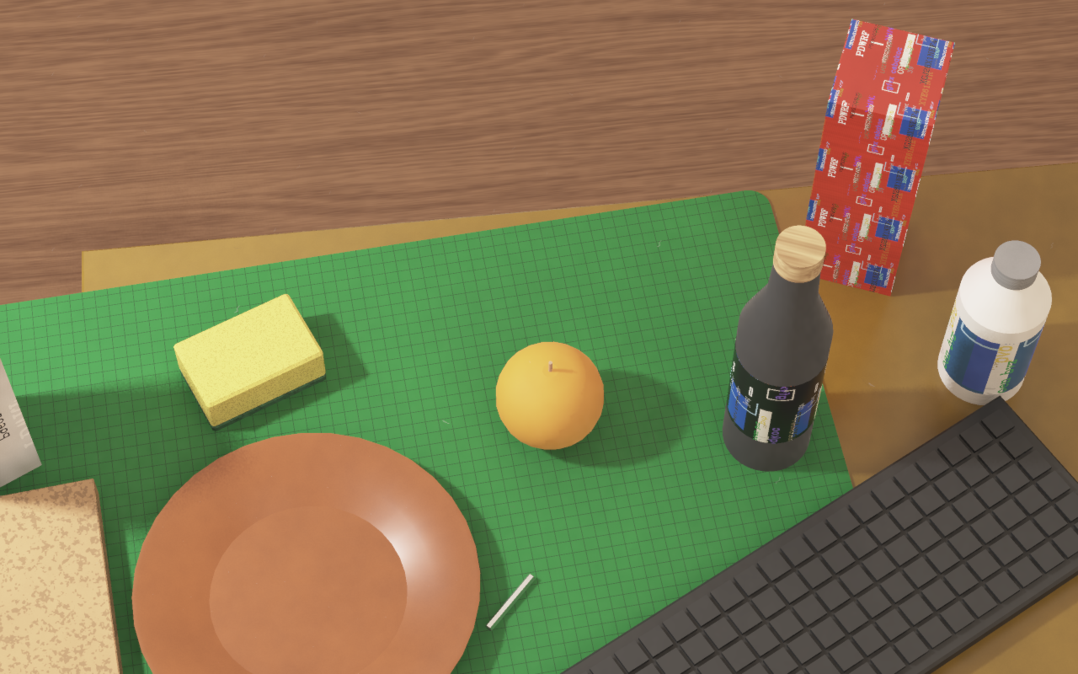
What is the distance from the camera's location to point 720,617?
4.817ft

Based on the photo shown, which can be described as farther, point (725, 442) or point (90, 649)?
point (725, 442)

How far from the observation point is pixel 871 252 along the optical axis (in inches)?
62.00

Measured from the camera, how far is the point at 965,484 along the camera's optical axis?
1.52m

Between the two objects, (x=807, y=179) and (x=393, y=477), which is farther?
(x=807, y=179)

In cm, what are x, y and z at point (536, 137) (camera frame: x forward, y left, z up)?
(264.9, 0.3, 23.2)

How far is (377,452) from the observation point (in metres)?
1.53

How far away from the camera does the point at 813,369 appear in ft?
4.70

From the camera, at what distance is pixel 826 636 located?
4.785ft

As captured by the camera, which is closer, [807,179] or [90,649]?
[90,649]

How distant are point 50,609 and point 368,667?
208mm

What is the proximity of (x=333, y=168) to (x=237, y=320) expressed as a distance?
108.5cm

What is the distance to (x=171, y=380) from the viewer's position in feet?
5.16

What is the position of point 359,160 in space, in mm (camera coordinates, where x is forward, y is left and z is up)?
(2631, 208, 204)

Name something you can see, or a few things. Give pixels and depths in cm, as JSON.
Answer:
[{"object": "bottle", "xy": [995, 325], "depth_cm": 148.6}]

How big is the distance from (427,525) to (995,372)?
0.39 m

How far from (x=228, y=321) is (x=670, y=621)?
1.203 ft

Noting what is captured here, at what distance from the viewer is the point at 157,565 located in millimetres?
1484
